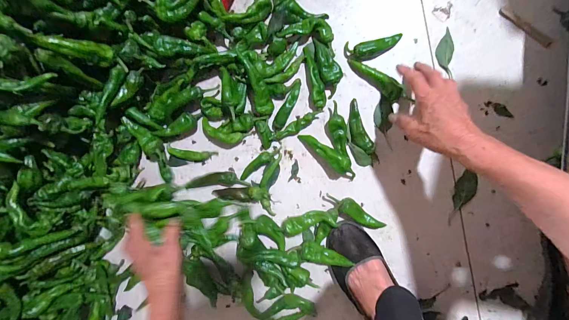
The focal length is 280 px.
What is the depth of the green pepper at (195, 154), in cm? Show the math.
Endpoints: (166, 147), (217, 154)
Real size ≈ 9.1 cm
Size in the image = √((217 - 166)² + (154 - 147)²) = 51 px
Distance = focal length × real size / size in the image = 280 × 9.1 / 51 = 50.0 cm
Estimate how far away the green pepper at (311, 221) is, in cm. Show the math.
Endpoints: (282, 228), (333, 216)
Real size ≈ 9.1 cm
Size in the image = √((333 - 282)² + (228 - 216)²) = 52 px
Distance = focal length × real size / size in the image = 280 × 9.1 / 52 = 49.0 cm
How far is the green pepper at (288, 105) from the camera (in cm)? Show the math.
Endpoints: (300, 79), (274, 130)
Real size ≈ 9.6 cm
Size in the image = √((300 - 274)² + (130 - 79)²) = 57 px
Distance = focal length × real size / size in the image = 280 × 9.6 / 57 = 47.2 cm
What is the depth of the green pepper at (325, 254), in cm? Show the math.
Endpoints: (301, 244), (350, 267)
Real size ≈ 9.2 cm
Size in the image = √((350 - 301)² + (267 - 244)²) = 54 px
Distance = focal length × real size / size in the image = 280 × 9.2 / 54 = 47.7 cm
